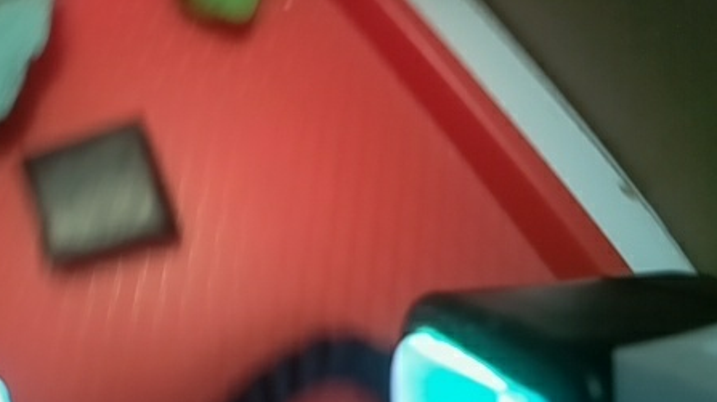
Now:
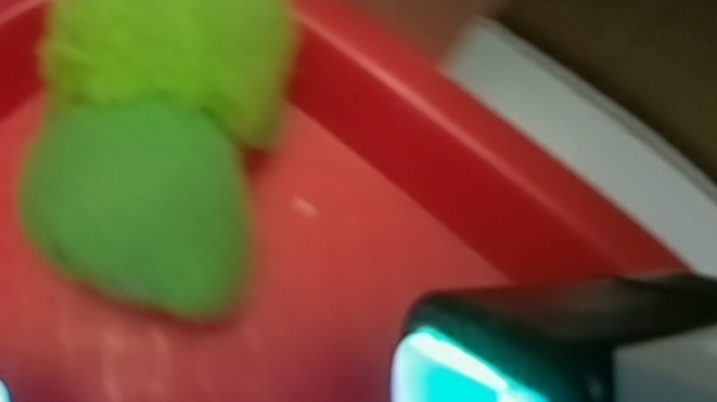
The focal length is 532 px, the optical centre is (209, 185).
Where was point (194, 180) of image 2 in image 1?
out of view
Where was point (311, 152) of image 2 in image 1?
out of view
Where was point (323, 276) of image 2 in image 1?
[290, 35]
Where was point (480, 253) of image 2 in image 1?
[368, 42]
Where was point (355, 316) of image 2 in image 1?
[300, 54]
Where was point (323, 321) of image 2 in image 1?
[285, 53]
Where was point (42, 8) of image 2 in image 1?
out of view
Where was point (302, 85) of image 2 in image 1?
out of view
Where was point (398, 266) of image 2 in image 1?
[326, 39]
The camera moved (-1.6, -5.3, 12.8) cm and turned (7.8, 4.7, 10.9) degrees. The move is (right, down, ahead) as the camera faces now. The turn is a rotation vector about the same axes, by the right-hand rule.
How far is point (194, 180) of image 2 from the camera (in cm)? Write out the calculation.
Same point in image 1: out of view, so can't triangulate
Depth ≈ 7.6 cm
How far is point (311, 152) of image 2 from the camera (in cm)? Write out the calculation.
Same point in image 1: out of view, so can't triangulate
Depth ≈ 11.1 cm
